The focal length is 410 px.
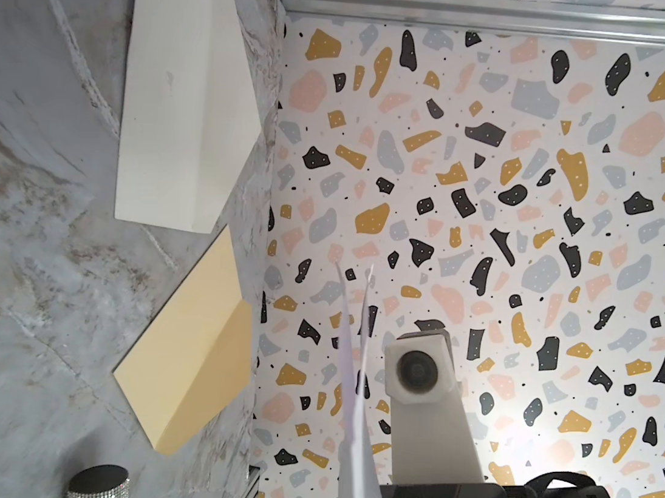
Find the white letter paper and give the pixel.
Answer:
[356, 424]

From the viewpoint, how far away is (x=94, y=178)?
297 mm

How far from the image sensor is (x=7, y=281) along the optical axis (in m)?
0.24

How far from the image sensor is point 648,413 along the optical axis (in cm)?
61.1

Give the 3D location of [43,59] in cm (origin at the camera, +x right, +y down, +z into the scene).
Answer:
(-15.9, -9.6, 25.8)

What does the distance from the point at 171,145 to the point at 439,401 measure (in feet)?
0.99

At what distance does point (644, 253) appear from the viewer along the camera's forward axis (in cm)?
60.1

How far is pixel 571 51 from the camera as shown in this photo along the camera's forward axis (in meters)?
0.60

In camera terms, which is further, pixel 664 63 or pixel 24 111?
pixel 664 63

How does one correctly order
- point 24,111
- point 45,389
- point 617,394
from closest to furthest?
point 24,111 → point 45,389 → point 617,394

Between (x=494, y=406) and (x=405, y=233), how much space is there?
317 mm

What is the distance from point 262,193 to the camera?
0.59 meters

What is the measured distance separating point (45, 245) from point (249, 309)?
34.1cm

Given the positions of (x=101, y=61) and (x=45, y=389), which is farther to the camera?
(x=101, y=61)

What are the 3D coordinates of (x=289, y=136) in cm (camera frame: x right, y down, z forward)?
(-6.3, -15.9, 67.7)

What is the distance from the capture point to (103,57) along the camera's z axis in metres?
0.30

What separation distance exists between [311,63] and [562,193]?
42.5 centimetres

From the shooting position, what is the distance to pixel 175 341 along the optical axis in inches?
16.09
